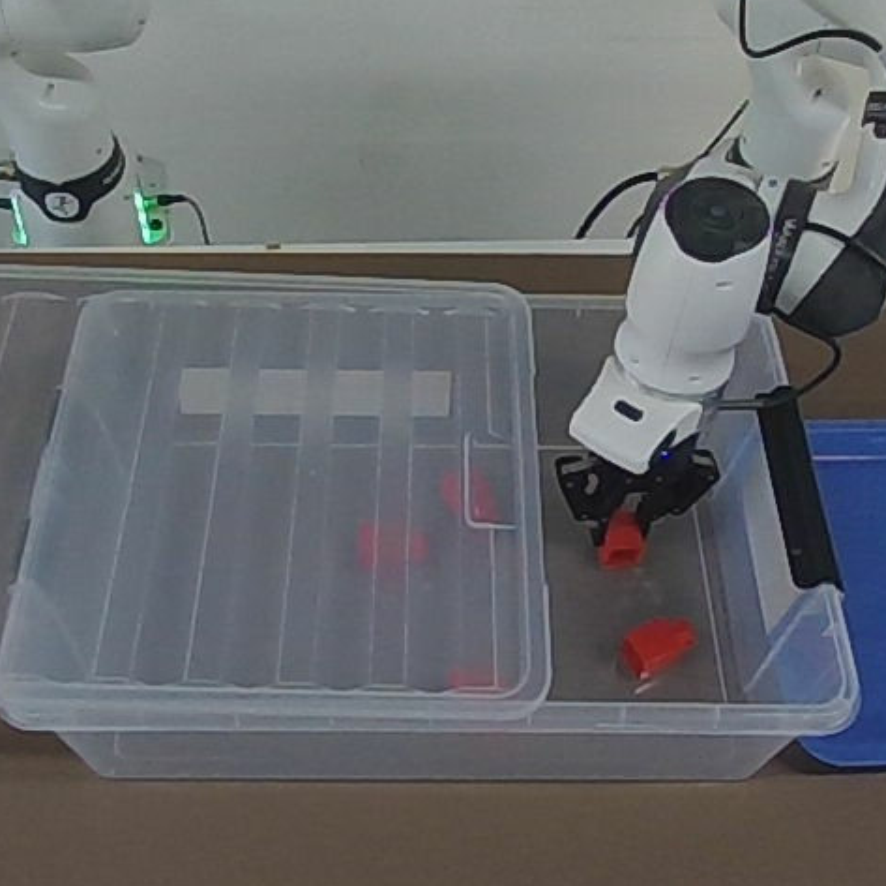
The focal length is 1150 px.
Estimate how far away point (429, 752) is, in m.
0.918
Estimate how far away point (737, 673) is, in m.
0.960
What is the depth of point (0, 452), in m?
0.859
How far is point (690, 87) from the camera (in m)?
1.834
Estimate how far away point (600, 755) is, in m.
0.919
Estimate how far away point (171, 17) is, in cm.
169.3
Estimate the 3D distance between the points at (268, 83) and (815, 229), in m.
1.197
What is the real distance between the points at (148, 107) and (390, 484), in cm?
121.1
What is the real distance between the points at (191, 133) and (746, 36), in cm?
112.9
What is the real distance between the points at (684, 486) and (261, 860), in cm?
44.9
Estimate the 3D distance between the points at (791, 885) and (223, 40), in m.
1.419
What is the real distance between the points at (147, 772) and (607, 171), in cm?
139.3
